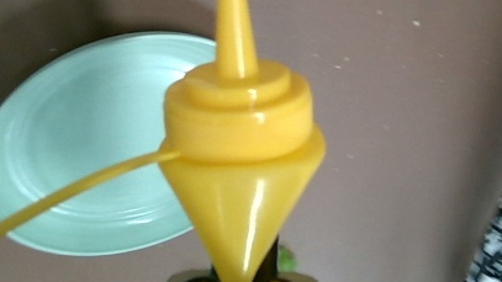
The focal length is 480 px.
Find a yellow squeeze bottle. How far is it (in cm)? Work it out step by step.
Position in the image: (244, 133)
Endpoints: (172, 187), (322, 137)
Size in the image = √((322 - 172)² + (187 - 137)²) = 158 px
Actual size ≈ 3.8 cm
Distance = focal length × actual size / size in the image = 480 × 3.8 / 158 = 11.5 cm
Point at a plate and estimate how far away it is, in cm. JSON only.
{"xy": [88, 113], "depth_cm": 30.4}
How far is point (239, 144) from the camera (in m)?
0.11
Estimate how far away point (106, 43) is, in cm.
26.0
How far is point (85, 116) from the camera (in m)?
0.30
